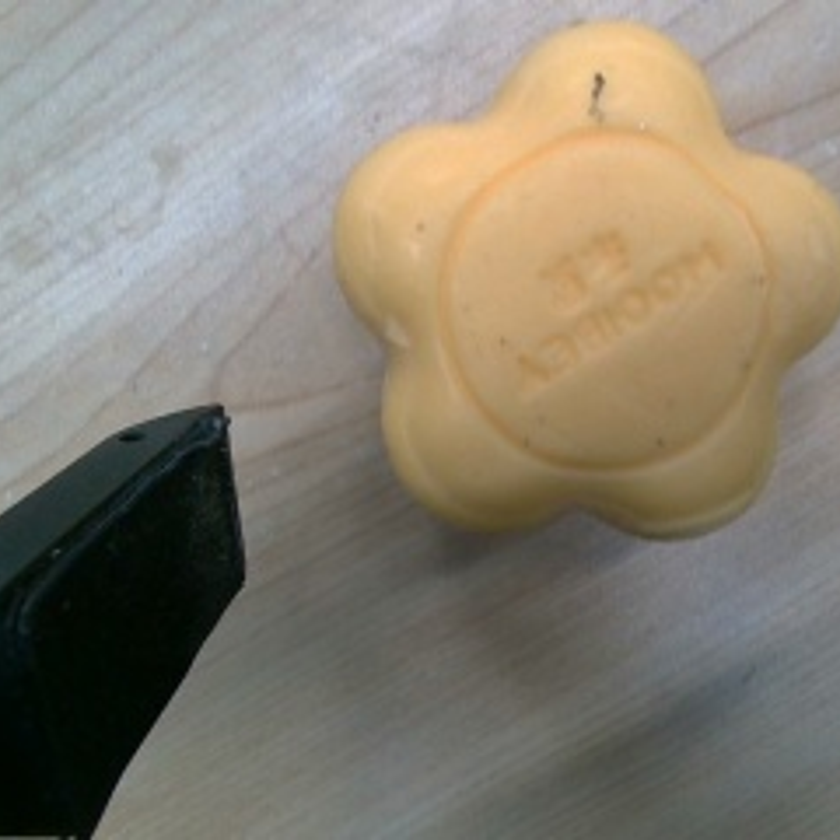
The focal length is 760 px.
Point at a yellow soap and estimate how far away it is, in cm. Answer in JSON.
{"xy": [593, 264], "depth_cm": 8.5}
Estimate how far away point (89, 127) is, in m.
0.110
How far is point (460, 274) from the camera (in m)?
0.085
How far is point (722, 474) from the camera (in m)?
0.091
